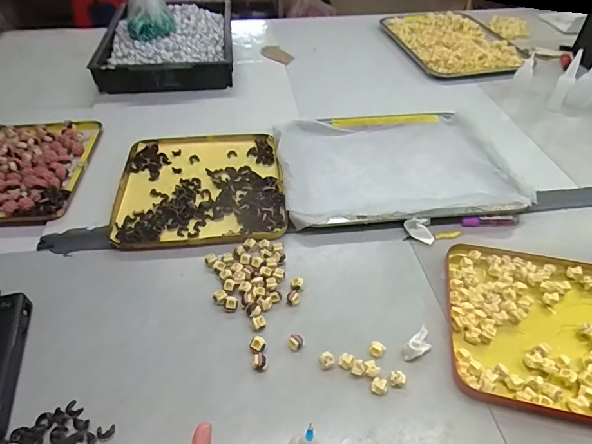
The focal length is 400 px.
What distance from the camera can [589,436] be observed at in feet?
1.21

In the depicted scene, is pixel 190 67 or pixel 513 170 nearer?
pixel 513 170

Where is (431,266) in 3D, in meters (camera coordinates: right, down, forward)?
(0.171, 0.056, 0.505)

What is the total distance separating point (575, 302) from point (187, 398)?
17.83 inches

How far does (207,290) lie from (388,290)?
0.716 ft

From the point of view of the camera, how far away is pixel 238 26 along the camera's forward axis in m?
1.06

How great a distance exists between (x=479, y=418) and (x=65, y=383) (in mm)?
405

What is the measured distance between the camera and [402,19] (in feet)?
3.50

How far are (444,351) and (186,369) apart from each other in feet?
0.90

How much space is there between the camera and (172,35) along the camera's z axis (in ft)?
2.78

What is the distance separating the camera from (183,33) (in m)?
0.88

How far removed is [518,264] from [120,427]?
482 mm

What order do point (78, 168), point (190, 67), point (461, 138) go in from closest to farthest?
point (78, 168) < point (461, 138) < point (190, 67)

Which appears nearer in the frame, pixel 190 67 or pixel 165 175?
pixel 165 175

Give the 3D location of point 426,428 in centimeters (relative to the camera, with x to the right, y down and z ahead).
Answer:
(12.2, 19.4, 37.0)

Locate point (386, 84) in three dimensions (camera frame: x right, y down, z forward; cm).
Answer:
(19.2, -29.2, 85.8)

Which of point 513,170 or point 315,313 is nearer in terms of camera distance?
point 315,313

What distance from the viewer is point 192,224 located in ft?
1.77

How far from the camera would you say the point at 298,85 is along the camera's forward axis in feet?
2.77

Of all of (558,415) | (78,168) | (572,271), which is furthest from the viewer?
(78,168)

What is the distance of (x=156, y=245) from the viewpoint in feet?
1.68

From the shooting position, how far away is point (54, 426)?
0.35 meters

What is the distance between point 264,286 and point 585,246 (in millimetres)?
453
